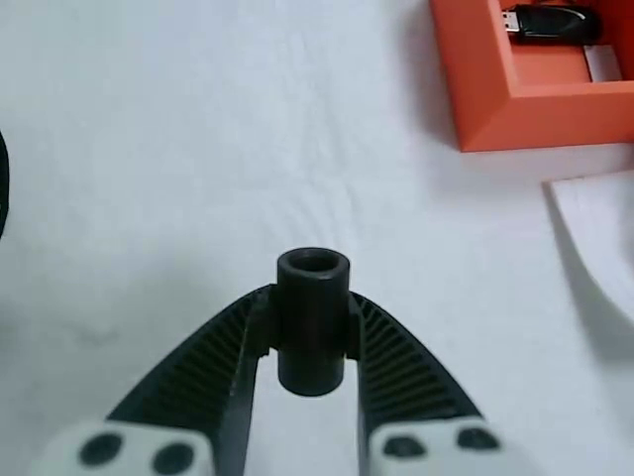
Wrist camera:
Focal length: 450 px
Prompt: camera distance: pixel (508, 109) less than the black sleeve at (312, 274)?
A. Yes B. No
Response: B.

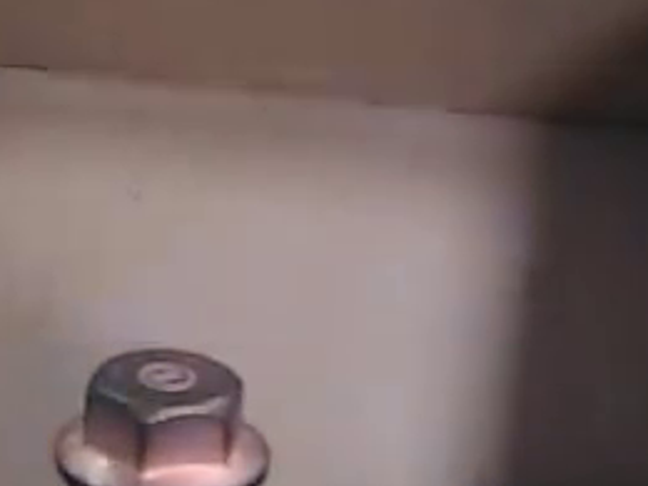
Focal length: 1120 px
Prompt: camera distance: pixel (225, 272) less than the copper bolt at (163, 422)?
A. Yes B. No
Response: B.

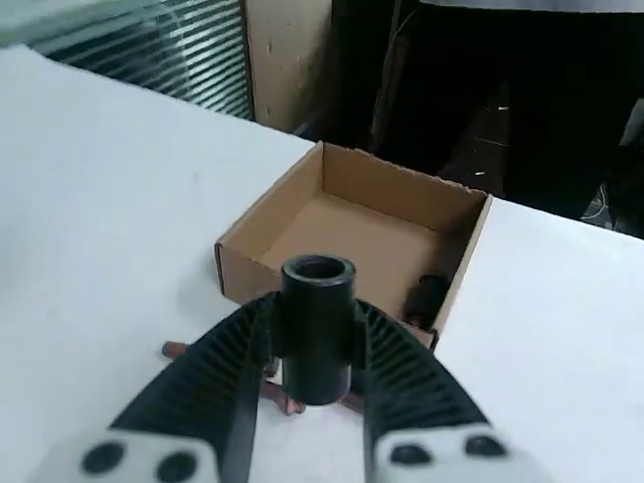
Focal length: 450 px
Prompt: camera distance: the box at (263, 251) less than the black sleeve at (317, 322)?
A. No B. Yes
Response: A.

